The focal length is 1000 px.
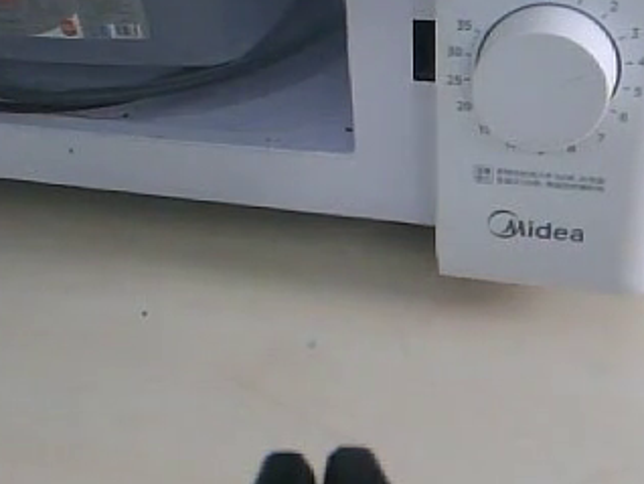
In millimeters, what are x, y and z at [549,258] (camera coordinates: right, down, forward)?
(84, 6, 369)

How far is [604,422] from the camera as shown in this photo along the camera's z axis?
0.346 metres

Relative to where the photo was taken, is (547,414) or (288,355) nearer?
(547,414)

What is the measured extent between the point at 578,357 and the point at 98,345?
7.45 inches

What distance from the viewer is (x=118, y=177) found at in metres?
0.457

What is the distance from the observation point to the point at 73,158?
45.8 centimetres

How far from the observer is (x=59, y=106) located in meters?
0.465

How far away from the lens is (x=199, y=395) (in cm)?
37.5

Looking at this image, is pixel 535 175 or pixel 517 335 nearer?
pixel 535 175

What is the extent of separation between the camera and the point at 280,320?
1.334 ft

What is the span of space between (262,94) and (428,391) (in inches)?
6.73

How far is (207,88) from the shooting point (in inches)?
18.11

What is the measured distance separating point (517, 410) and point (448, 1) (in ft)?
0.471

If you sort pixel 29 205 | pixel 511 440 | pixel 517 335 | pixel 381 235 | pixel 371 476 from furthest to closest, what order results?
pixel 29 205 > pixel 381 235 > pixel 517 335 > pixel 511 440 > pixel 371 476

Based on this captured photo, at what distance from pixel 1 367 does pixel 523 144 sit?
22.2 centimetres

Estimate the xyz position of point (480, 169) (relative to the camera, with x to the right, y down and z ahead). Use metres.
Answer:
(0.057, -0.026, 0.356)

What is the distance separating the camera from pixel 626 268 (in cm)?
36.3

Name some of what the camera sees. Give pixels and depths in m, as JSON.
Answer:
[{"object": "dials", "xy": [547, 77], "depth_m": 0.312}]
